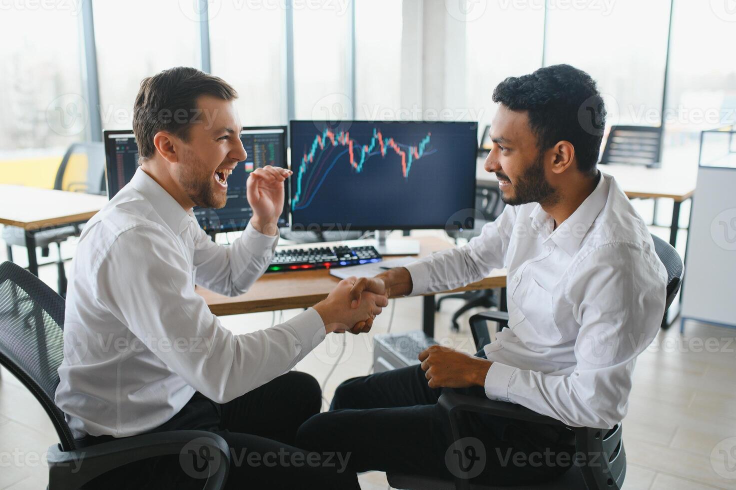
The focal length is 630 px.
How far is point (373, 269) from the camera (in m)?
2.10
